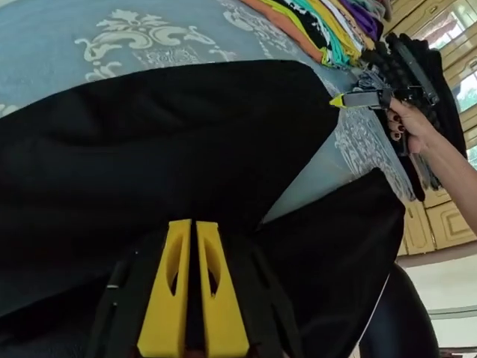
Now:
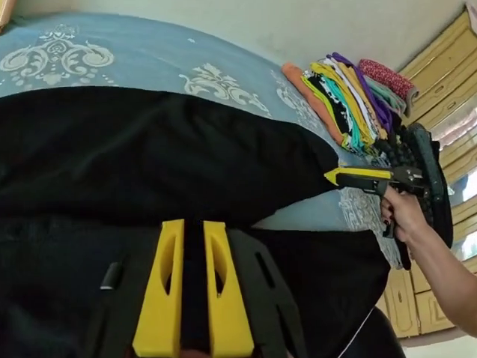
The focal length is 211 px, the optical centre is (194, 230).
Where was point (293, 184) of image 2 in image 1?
[269, 141]
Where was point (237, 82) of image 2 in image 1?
[164, 18]
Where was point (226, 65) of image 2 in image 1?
[146, 5]
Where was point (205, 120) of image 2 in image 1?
[115, 94]
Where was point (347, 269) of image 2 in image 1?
[357, 238]
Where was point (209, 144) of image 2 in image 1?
[125, 131]
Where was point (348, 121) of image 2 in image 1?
[324, 33]
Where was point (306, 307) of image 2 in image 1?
[309, 315]
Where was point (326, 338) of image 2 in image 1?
[338, 336]
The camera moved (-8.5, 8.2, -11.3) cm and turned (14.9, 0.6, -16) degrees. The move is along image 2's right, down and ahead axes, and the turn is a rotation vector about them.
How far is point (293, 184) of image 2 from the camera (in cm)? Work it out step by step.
Same point in image 1: (269, 141)
Lens distortion: too large to triangulate
Depth ≈ 43.6 cm
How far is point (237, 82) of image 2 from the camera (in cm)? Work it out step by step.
Same point in image 1: (164, 18)
Lens distortion: too large to triangulate
Depth ≈ 55.9 cm
